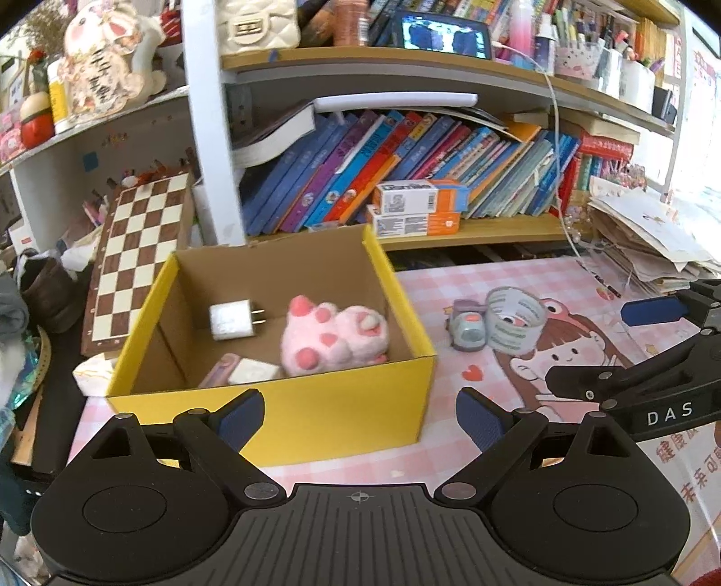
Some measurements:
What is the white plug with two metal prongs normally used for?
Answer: It is used to charge devices from a wall socket.
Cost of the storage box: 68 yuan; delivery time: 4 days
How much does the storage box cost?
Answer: 68 yuan
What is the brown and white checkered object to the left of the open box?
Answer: It is a chessboard standing on its side.
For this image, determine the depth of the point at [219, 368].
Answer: 0.340 m
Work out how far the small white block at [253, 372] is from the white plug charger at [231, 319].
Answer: 0.116 m
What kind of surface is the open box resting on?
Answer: A desk with a pink checked cover
